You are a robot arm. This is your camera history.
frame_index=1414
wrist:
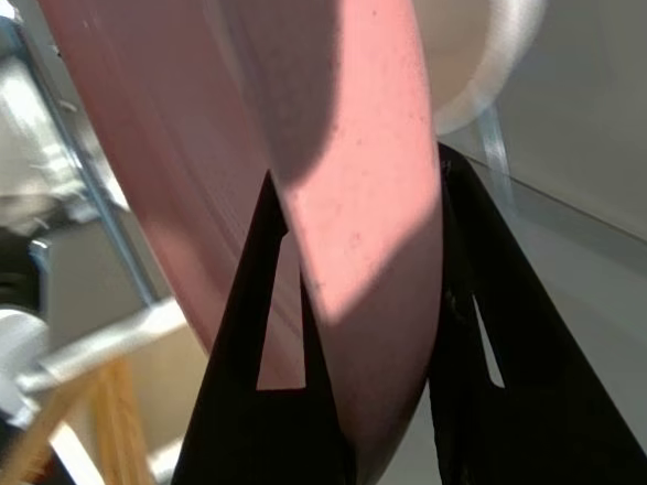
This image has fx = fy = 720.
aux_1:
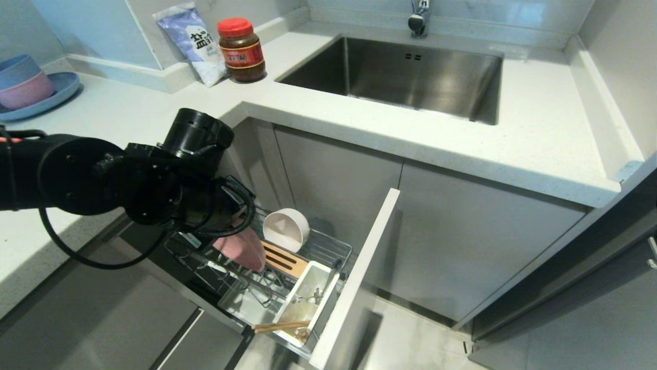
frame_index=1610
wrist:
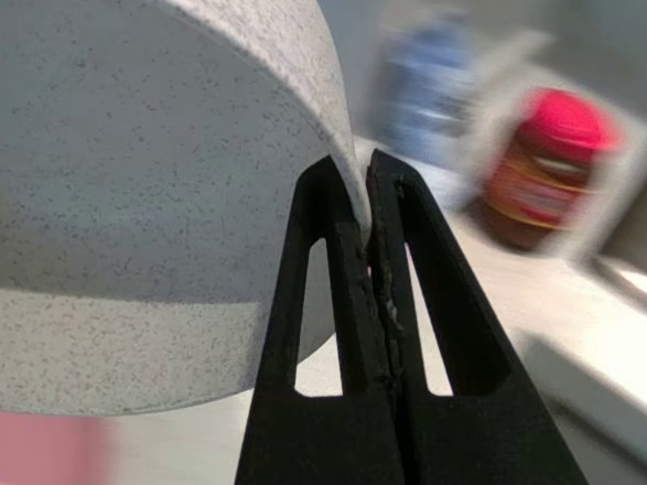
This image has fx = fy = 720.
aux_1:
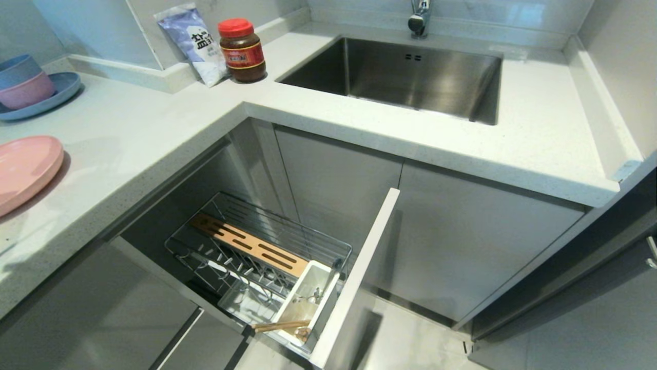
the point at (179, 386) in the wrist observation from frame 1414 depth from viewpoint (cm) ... 35
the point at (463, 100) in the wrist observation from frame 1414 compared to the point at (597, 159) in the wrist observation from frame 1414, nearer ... point at (463, 100) in the wrist observation from frame 1414
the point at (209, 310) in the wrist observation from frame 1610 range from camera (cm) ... 19
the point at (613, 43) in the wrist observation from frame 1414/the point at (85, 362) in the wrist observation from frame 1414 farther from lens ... point at (613, 43) in the wrist observation from frame 1414
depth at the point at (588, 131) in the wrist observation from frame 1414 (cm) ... 44
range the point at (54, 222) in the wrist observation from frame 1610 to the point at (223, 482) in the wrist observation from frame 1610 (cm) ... 20
